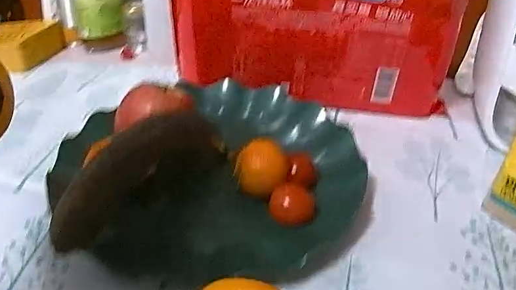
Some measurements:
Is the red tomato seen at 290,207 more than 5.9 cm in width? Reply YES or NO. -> NO
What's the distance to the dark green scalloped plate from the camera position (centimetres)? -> 26.9
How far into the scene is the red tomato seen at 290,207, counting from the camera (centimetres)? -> 26.3
